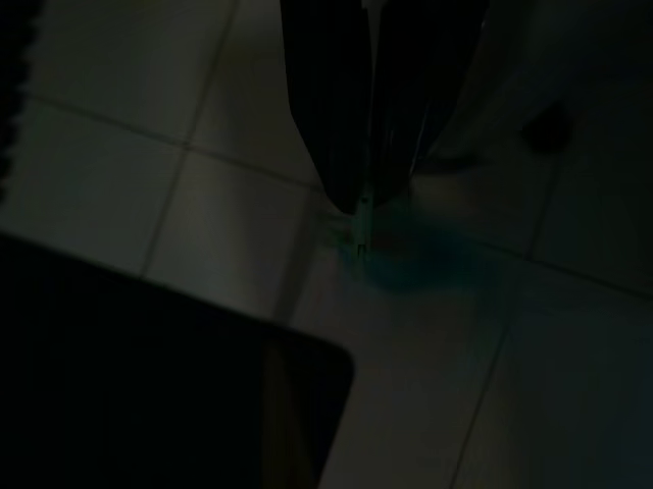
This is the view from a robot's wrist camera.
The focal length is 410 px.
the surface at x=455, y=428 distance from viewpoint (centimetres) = 68.9
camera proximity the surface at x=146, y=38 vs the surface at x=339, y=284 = surface at x=339, y=284
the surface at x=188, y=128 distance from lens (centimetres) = 72.2
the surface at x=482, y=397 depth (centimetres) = 69.0
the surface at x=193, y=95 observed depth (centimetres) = 73.2
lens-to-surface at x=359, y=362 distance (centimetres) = 67.4
